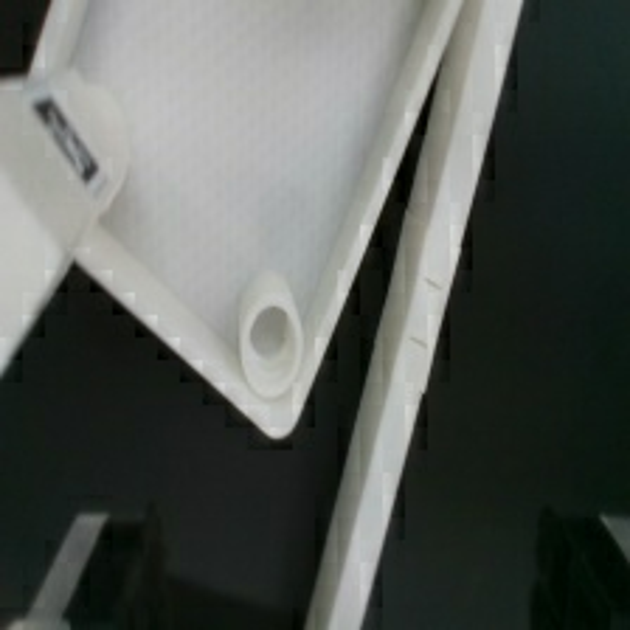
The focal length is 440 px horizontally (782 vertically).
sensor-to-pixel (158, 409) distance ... 25 centimetres.
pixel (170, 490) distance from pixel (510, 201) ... 23 centimetres.
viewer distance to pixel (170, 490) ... 26 centimetres.
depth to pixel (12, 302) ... 12 centimetres.
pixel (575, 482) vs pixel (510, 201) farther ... Pixel (575, 482).
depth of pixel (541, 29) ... 26 centimetres.
